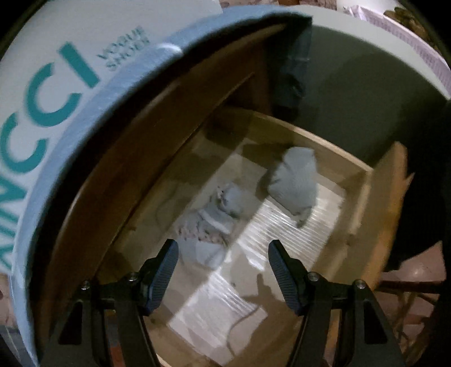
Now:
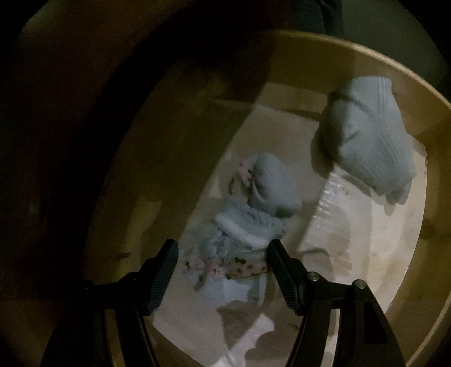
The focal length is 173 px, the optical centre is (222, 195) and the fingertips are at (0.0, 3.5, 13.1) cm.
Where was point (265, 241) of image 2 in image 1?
[221, 226]
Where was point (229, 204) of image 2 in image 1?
[207, 206]
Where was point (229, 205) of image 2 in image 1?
[207, 206]
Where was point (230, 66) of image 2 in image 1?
[225, 123]
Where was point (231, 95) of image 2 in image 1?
[221, 143]
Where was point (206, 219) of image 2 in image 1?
[192, 210]
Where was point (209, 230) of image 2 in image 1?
[193, 216]
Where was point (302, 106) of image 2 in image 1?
[261, 158]
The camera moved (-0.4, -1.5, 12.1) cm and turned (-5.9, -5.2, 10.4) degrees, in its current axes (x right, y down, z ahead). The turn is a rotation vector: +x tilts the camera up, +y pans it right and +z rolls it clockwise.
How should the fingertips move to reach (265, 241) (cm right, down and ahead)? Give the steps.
Match in image 1: (221, 226)
Lens distortion: small
Without the rotation = (221, 226) rotated by (5.9, 5.2, -10.4) degrees = (241, 206)
Parallax in y = 206 - 241 = -35 px
Pixels from centre = 206 - 195 = 11 px
Depth = (focal length × move down - pixels from centre × move ahead) / parallax = (173 × (-1.5) - 11 × 12.1) / (-35) = (-259.5 - 133.1) / (-35) = -392.6 / (-35) = 11.2 cm
Right of the camera ≈ 2.9 cm
Down from the camera ≈ 3.1 cm
From the fingertips = (right, down, depth) - fingertips = (2.9, 3.1, 11.2) - (0.0, 3.5, 13.1) = (2.9, -0.4, -1.9) cm
If I closed now, would that point be between the fingertips? maybe
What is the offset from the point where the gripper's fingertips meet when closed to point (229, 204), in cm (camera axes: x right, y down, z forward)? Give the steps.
Match in image 1: (207, 206)
Lens distortion: too large to triangulate
Depth by eye ≈ 13.9 cm
Right of the camera = (x - centre x) × depth / focal length = (229 - 222) × 13.9 / 173 = 0.6 cm
Down from the camera = (y - centre y) × depth / focal length = (204 - 195) × 13.9 / 173 = 0.7 cm
From the fingertips = (right, down, depth) - fingertips = (0.6, 0.7, 13.9) - (0.0, 3.5, 13.1) = (0.6, -2.8, 0.8) cm
If I closed now, would that point be between the fingertips? no
